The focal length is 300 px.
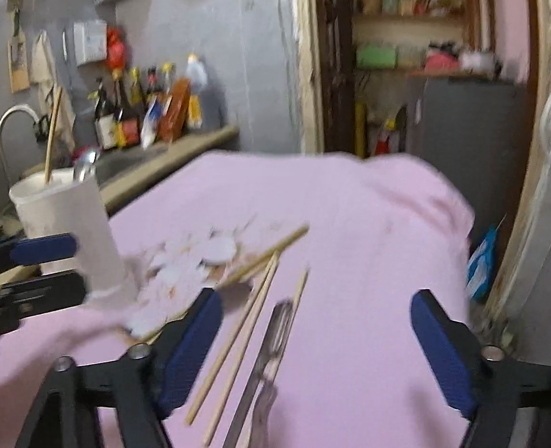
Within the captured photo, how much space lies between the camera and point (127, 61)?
3.064 feet

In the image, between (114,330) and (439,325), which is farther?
(114,330)

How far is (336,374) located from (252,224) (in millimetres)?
221

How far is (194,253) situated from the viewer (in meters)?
0.327

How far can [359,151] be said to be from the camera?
177.0 cm

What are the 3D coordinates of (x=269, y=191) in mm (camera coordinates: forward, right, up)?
(437, -8, 47)

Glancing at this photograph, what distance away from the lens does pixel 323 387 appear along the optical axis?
17.3 centimetres

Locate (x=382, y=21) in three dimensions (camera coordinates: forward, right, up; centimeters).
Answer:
(156.7, 68.8, 137.9)

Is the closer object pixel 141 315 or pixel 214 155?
pixel 141 315

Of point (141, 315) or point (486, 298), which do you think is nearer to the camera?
point (141, 315)

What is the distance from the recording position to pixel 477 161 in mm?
977

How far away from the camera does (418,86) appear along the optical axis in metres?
1.033

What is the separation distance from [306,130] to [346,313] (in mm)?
705

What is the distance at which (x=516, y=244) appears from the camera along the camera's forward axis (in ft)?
2.441

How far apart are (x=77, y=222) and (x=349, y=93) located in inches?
59.47

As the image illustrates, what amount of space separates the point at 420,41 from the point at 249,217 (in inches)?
76.34

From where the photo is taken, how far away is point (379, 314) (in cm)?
21.8

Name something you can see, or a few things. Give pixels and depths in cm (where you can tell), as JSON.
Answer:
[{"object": "sink tap", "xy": [0, 134]}, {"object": "fork", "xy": [263, 377], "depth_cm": 18.6}, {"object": "open doorway", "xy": [412, 35], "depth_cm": 153.5}]
